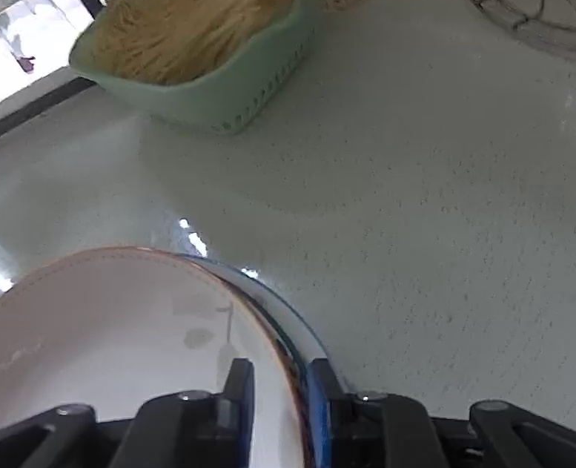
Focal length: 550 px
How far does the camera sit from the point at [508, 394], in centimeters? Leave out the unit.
20
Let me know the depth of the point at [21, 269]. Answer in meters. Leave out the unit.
0.31
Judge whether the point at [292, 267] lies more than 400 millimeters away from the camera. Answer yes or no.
no
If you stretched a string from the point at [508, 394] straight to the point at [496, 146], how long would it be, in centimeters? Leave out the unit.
12
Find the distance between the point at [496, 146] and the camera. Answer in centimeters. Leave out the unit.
26
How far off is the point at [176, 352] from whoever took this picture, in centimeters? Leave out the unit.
22
